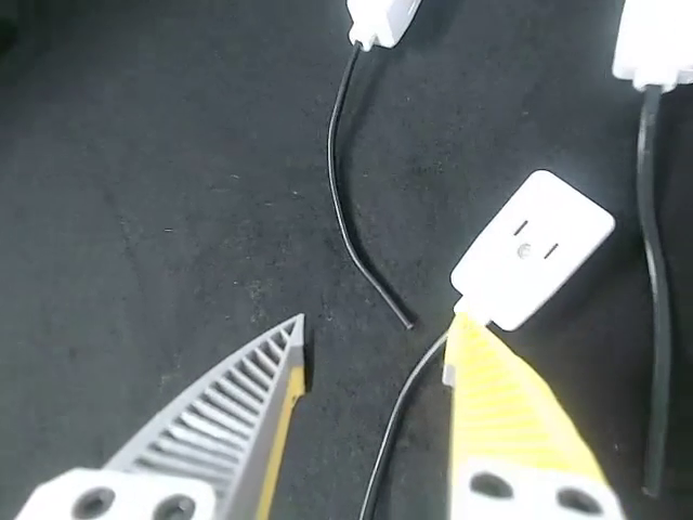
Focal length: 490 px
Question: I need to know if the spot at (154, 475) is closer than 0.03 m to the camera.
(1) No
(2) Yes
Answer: 1

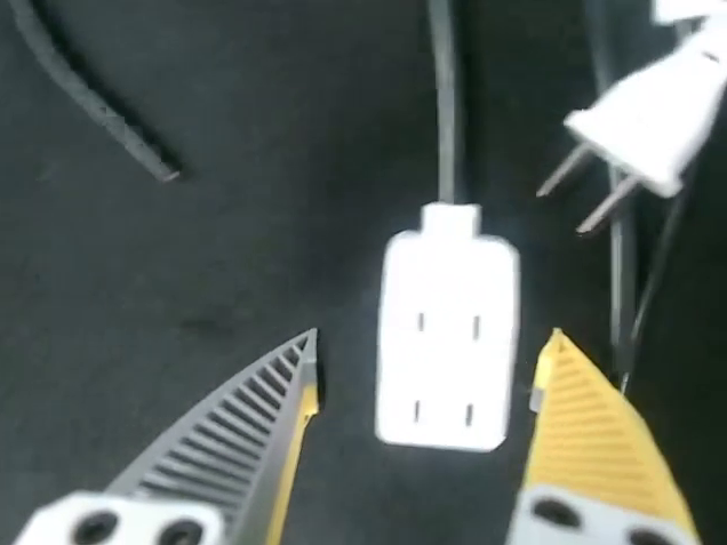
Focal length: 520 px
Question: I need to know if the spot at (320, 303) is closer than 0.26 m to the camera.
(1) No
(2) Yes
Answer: 2

